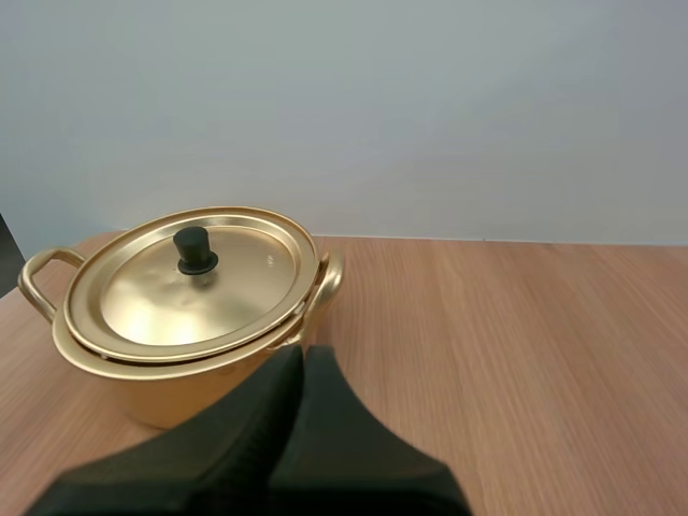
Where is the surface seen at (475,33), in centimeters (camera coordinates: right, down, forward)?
(11.4, -20.6, 38.2)

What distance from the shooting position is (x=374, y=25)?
38.1cm

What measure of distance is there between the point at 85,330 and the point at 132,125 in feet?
0.939

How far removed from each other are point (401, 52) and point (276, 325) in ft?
0.956

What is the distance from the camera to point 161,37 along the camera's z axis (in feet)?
1.287

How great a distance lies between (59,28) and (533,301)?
51.3 centimetres

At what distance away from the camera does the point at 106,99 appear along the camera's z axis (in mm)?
425

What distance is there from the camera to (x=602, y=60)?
0.389m

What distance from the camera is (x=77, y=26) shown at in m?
0.390

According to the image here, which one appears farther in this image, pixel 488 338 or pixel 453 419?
pixel 488 338

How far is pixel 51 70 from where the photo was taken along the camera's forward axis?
412 millimetres

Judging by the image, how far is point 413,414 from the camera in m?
0.277

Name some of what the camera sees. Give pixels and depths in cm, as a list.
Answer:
- pot [151, 392]: 23.2 cm
- pale wall [431, 106]: 41.7 cm
- lid [216, 306]: 25.2 cm
- table [517, 354]: 32.5 cm

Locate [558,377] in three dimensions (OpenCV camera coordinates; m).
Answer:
(0.151, 0.088, 0.304)

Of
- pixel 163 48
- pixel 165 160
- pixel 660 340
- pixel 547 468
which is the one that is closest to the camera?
pixel 547 468

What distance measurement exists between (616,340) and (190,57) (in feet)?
1.505

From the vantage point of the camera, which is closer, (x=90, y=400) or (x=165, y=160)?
(x=90, y=400)

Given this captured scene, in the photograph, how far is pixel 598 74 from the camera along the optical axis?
39.5 centimetres
